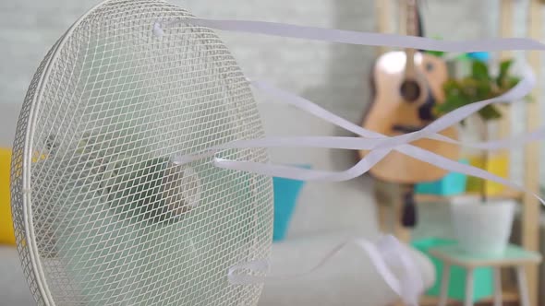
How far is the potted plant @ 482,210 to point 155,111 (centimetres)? Best guess: 197.9 cm.
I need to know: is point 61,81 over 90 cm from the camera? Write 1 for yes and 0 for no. 1
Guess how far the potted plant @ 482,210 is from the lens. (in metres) It's about 3.783 m away.
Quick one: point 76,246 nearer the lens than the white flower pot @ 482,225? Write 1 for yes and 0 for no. 1
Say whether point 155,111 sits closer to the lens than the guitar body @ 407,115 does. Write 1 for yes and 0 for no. 1
